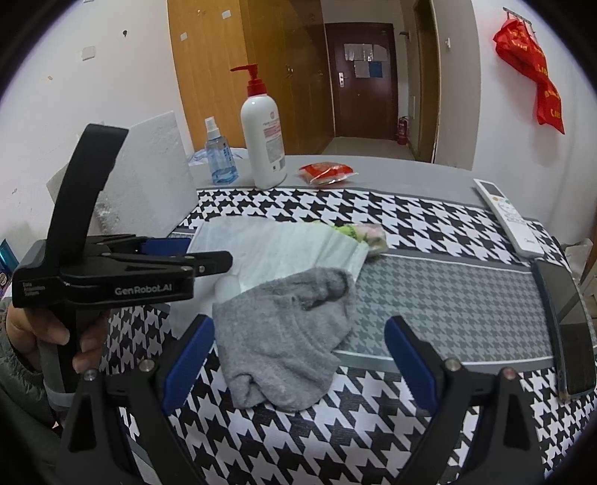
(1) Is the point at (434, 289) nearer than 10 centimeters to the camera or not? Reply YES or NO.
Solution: NO
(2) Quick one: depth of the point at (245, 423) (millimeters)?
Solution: 110 millimeters or so.
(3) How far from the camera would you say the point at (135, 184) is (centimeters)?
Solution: Approximately 21.2 centimeters.
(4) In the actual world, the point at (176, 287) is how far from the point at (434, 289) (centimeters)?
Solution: I'd say 19.4 centimeters.
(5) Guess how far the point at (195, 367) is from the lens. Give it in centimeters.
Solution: Somewhere near 8.2 centimeters.
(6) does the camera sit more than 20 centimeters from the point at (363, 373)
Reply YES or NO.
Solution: NO
